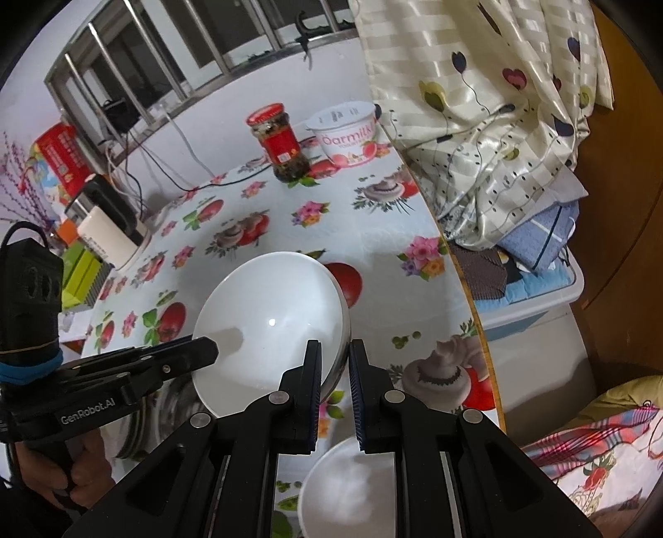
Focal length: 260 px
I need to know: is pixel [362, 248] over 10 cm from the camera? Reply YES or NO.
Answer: YES
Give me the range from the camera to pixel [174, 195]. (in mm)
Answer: 700 mm
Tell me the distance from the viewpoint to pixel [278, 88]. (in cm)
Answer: 47.7 cm
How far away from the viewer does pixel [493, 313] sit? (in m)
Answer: 0.492 m
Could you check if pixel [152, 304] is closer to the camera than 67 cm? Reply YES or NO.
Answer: YES
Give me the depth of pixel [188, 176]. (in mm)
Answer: 655 mm
